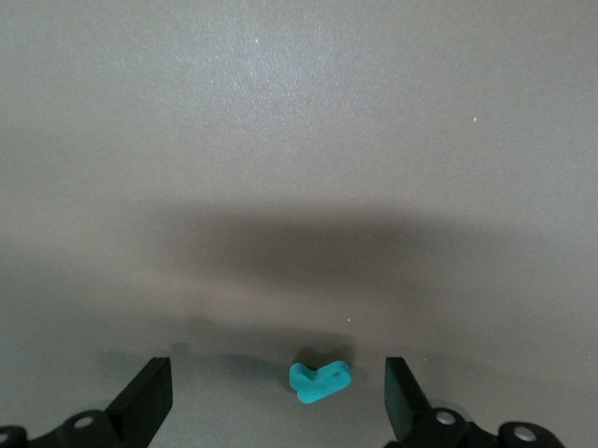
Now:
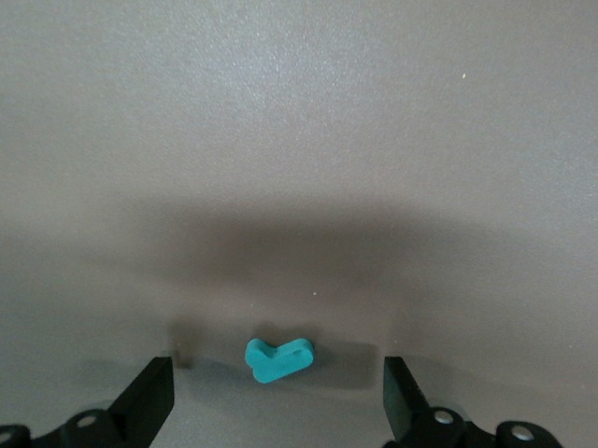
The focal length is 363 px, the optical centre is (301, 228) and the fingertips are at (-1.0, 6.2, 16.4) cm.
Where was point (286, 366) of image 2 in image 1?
[327, 387]
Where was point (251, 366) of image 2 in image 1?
[295, 388]
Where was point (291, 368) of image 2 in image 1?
[331, 388]
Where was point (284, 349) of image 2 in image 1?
[324, 371]
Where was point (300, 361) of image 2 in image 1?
[339, 382]
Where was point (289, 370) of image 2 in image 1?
[330, 390]
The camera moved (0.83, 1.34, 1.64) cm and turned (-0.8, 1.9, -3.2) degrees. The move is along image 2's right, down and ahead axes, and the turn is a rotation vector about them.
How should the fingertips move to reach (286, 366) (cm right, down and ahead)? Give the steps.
In image 1: (327, 387)
Lens distortion: small
Corrected for the turn = (327, 387) rotated by (0.8, -1.9, 3.2) degrees = (306, 382)
Parallax in x = 306 - 286 = 20 px
Pixels from centre = 306 - 301 = 5 px
Depth = (focal length · move right - pixels from centre · move ahead) / parallax = (363 · 0.83 - 5 · 1.64) / 20 = (301.29 - 8.2) / 20 = 293.09 / 20 = 14.7 cm
Right of the camera = (x - centre x) · depth / focal length = (286 - 301) · 14.7 / 363 = -0.6 cm
Down from the camera = (y - centre y) · depth / focal length = (366 - 228) · 14.7 / 363 = 5.6 cm
Offset = (right, down, depth) - fingertips = (-0.6, 5.6, 14.7) - (-1.0, 6.2, 16.4) = (0.4, -0.6, -1.7) cm
Between the fingers? yes
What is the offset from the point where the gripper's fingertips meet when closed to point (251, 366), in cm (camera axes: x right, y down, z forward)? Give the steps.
In image 1: (295, 388)
Lens distortion: small
Corrected for the turn = (295, 388) rotated by (0.8, -1.9, 3.2) degrees = (274, 381)
Parallax in x = 274 - 251 = 23 px
Pixels from centre = 274 - 301 = -27 px
Depth = (focal length · move right - pixels from centre · move ahead) / parallax = (363 · 0.83 - (-27) · 1.64) / 23 = (301.29 - (-44.28)) / 23 = 345.57 / 23 = 15.0 cm
Right of the camera = (x - centre x) · depth / focal length = (251 - 301) · 15.0 / 363 = -2.1 cm
Down from the camera = (y - centre y) · depth / focal length = (366 - 228) · 15.0 / 363 = 5.7 cm
Offset = (right, down, depth) - fingertips = (-2.1, 5.7, 15.0) - (-1.0, 6.2, 16.4) = (-1.1, -0.5, -1.4) cm
Between the fingers? yes
